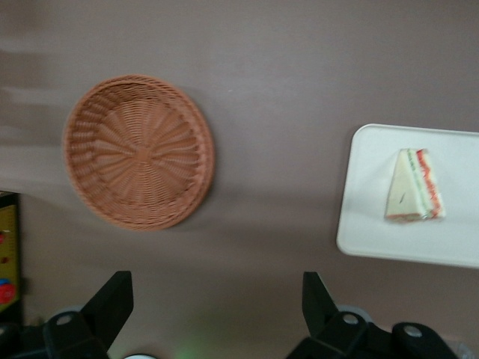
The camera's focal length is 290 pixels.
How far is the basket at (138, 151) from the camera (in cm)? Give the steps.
Real span ≈ 28.9 cm
Opposite edges: (120, 77), (158, 229)
Span in the image = √((158 - 120)² + (229 - 77)²) = 157 px
Distance from the camera = focal length · real span / span in the image = 290 · 28.9 / 157 = 53.4 cm
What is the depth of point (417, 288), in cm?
60.4
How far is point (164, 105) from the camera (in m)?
0.558
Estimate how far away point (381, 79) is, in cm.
53.7
